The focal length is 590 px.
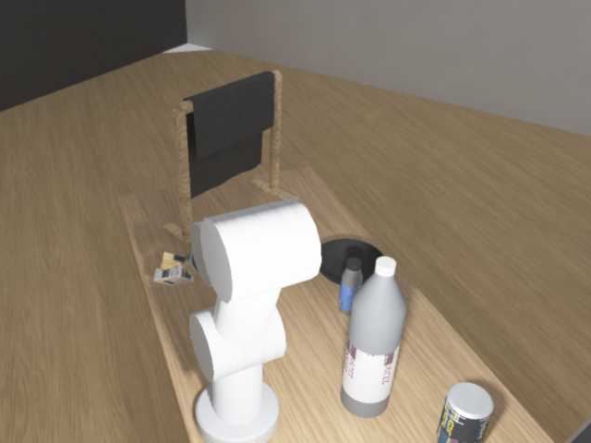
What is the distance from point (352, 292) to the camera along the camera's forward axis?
1.221 metres

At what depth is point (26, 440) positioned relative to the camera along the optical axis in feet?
6.184

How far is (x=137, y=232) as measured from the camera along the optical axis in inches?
58.41

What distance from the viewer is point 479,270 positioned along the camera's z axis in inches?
108.07

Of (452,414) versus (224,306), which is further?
(452,414)

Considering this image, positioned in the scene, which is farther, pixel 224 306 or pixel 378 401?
pixel 378 401

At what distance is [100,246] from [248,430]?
6.594 ft

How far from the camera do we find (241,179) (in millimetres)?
1735

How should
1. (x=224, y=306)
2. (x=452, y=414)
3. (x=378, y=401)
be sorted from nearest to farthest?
(x=224, y=306) → (x=452, y=414) → (x=378, y=401)

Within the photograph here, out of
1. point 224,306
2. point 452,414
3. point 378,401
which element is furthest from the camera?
point 378,401

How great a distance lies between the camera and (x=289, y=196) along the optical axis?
1644 millimetres

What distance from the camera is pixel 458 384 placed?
0.964 metres

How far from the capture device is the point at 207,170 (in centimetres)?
144.9

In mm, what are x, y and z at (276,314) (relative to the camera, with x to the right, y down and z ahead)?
(-29, 141, 894)

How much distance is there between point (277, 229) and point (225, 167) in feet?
2.728

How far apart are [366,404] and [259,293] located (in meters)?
0.408

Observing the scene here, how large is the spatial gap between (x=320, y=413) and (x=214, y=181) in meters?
0.677

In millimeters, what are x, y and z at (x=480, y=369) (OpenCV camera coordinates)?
(362, 290, 1142)

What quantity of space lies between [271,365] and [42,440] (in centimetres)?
115.6

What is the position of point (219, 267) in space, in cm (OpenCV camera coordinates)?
(-9.2, 5.5, 70.9)

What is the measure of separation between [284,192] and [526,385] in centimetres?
123.5

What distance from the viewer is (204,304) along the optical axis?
1.268 m
